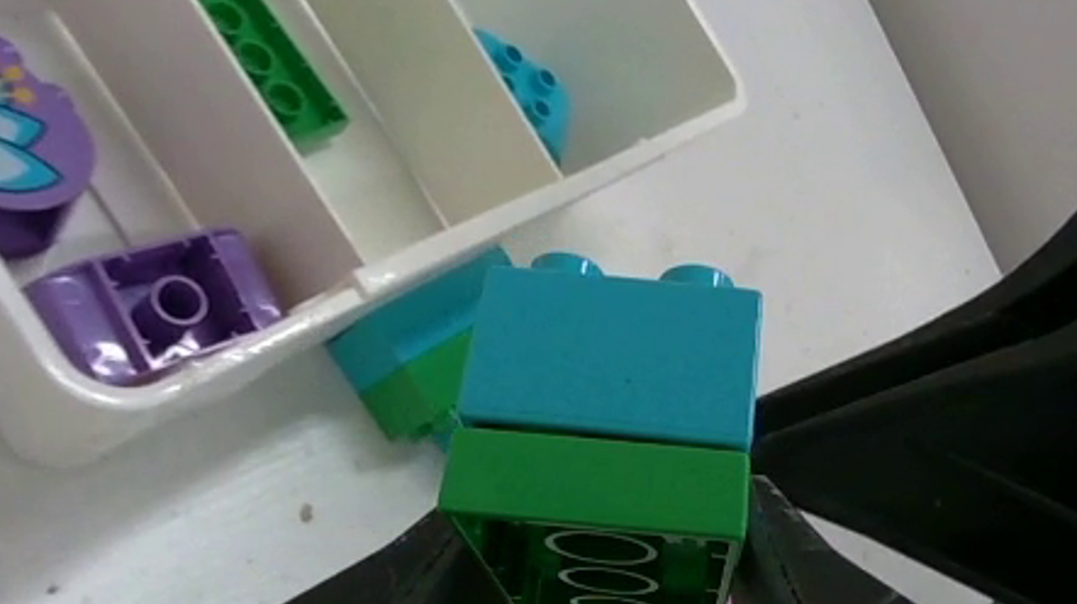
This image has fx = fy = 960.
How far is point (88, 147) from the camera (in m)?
0.250
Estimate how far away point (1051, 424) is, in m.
0.203
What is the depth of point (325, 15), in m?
0.343
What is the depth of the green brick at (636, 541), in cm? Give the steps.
True size ≈ 3.2 cm
Edge pixels: (457, 524), (738, 551)
Size in pixels = √((738 - 457)² + (551 - 524)²) = 282 px
Depth = focal length × true size / size in pixels = 960 × 3.2 / 282 = 10.9 cm
